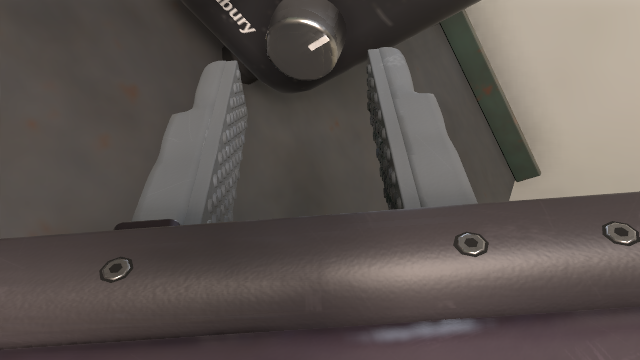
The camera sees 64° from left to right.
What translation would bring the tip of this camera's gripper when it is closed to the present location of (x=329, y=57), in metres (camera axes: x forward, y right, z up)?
(0.018, 0.008, 0.012)

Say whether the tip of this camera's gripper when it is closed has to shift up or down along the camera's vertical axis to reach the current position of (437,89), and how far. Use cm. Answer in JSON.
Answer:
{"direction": "up", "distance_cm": 4.4}

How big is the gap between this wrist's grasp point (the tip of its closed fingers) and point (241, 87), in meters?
0.020

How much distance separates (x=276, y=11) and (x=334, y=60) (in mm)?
27

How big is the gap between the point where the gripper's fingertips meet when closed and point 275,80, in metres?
0.057

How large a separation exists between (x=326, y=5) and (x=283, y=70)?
27 mm

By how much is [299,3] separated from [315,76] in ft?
0.085

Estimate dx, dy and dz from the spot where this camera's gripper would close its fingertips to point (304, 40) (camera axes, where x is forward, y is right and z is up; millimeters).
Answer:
(15, -1, 17)

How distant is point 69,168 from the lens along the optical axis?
16.2 cm

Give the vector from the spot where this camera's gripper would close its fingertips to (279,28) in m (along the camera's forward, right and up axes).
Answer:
(0.013, -0.009, 0.021)

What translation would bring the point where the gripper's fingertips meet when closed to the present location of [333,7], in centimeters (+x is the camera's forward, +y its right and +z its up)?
(1.8, 0.9, 3.0)

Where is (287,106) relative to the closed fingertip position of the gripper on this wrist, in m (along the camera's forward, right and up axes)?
(0.098, -0.012, 0.007)

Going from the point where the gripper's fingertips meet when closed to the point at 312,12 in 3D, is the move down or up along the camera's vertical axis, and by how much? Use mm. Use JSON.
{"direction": "up", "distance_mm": 26}

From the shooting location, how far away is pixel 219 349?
0.201ft

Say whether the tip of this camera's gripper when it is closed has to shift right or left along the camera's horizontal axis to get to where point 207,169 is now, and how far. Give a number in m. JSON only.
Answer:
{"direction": "left", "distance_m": 0.020}

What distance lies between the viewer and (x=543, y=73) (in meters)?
0.491

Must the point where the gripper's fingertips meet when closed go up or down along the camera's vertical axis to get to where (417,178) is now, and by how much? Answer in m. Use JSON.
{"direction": "down", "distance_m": 0.030}

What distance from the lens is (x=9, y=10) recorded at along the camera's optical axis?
0.162 metres

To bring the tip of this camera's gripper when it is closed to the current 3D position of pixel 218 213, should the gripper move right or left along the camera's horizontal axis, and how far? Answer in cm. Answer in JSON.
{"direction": "left", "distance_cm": 1.8}

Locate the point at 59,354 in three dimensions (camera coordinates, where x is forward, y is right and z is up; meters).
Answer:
(0.063, -0.032, -0.021)
